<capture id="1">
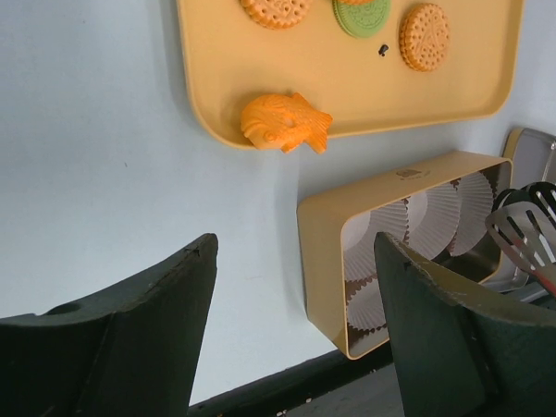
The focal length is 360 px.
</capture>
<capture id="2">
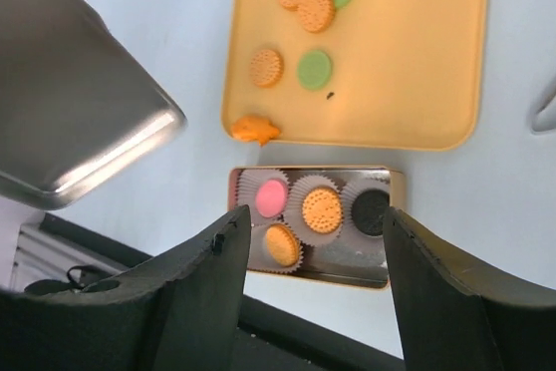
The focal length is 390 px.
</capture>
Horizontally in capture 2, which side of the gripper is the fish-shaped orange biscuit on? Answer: left
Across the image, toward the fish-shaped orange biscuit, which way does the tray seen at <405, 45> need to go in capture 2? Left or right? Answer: left
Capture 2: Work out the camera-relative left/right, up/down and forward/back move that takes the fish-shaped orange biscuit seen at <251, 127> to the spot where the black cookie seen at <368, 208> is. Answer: 0.130 meters to the right, 0.089 meters down, 0.067 meters back
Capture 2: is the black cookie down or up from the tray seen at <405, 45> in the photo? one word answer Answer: down
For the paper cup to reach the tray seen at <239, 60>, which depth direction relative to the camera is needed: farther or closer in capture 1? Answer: closer
